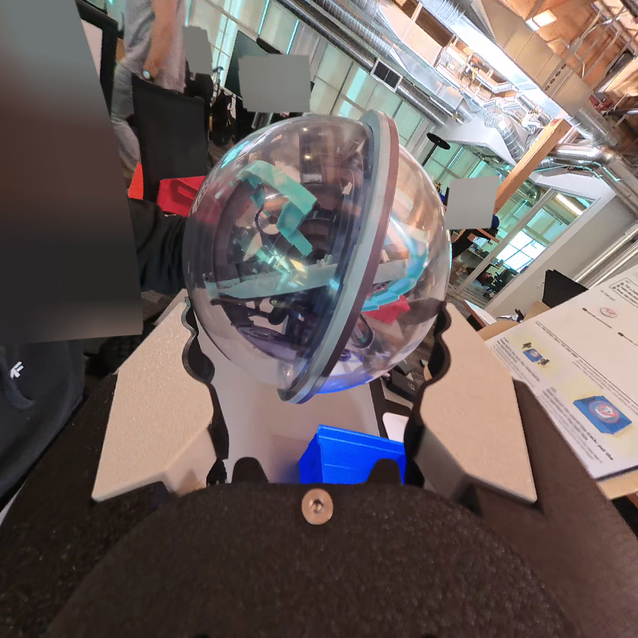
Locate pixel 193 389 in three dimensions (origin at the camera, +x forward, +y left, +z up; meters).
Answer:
(0.078, 0.037, -0.021)

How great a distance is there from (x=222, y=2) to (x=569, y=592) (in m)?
7.831

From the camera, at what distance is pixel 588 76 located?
10.279ft

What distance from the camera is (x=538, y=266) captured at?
14.298ft

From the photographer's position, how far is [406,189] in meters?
0.103

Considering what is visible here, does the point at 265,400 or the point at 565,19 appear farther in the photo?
the point at 565,19

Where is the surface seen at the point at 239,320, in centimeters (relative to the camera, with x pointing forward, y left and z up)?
(11.0, 3.3, -0.1)

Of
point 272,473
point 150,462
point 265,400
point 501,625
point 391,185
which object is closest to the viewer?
point 501,625

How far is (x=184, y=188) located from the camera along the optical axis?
1.035 meters

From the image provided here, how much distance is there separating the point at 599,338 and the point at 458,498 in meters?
0.630

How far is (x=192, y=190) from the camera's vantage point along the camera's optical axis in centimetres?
103.0

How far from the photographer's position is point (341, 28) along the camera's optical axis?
494.8cm

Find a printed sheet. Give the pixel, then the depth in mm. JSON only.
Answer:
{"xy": [569, 372], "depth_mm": 473}

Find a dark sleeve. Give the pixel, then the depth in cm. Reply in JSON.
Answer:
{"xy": [159, 248], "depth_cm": 43.7}

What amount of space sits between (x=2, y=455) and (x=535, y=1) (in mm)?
5133

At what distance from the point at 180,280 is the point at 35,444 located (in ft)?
0.931

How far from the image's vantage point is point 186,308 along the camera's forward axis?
0.114 meters

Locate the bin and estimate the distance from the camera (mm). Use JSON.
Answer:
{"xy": [352, 455], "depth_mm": 507}

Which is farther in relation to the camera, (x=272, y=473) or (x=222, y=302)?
(x=272, y=473)

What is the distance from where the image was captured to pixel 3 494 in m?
0.297
